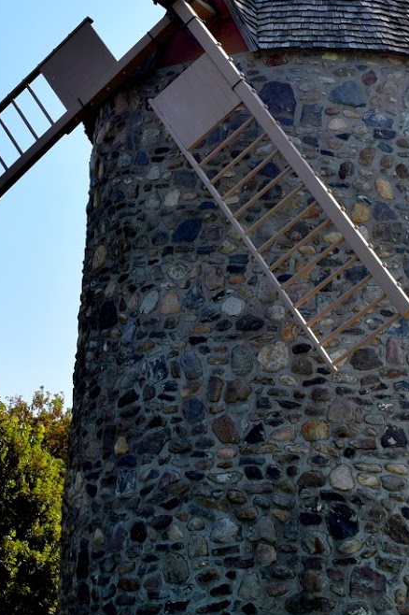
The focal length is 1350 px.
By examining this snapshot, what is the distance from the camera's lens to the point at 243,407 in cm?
1297

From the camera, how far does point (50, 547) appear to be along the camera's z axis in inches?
995

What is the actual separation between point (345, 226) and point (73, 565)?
496cm

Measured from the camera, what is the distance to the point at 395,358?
13.0 m

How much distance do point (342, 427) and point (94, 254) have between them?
3595 mm

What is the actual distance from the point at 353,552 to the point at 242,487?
118 centimetres

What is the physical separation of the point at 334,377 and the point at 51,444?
16.1 meters

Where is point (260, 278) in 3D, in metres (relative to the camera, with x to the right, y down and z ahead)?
(0.54, -0.29, 13.19)

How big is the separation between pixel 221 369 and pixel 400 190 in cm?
254

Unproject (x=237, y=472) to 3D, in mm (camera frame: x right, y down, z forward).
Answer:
(314, 1538, 12858)

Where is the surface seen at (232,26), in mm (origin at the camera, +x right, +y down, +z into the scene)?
(294, -2905, 13783)

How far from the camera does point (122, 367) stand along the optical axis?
45.6ft

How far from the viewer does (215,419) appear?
13053 millimetres

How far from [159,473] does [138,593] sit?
3.70 feet

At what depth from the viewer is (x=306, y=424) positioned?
1281cm

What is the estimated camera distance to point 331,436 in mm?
12787

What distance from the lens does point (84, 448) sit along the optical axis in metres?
14.3

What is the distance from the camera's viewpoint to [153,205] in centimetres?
1402
